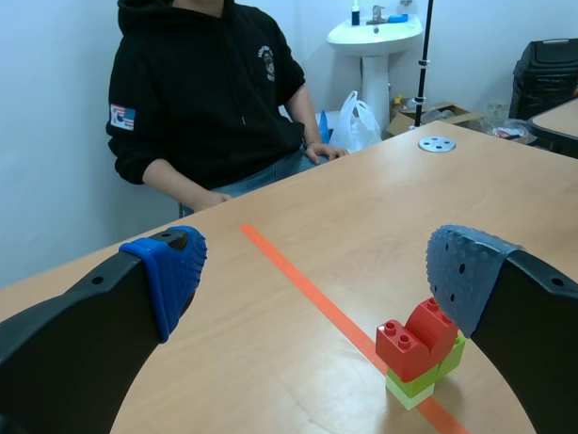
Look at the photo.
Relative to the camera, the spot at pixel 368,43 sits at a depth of 229.9 centimetres.
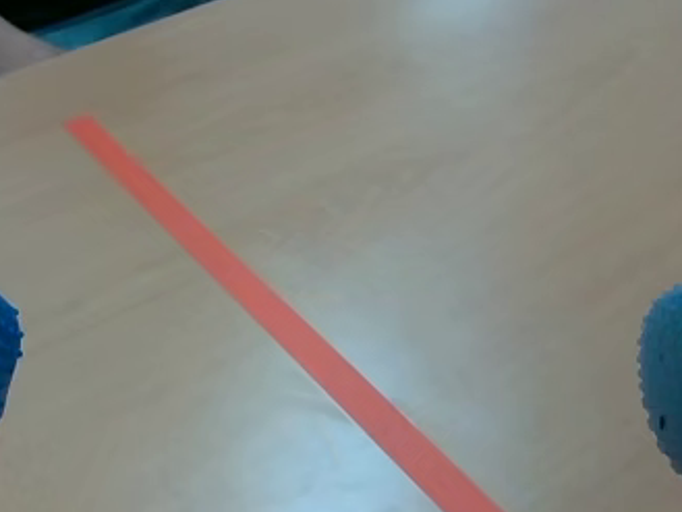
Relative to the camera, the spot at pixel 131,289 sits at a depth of 43.9 centimetres.
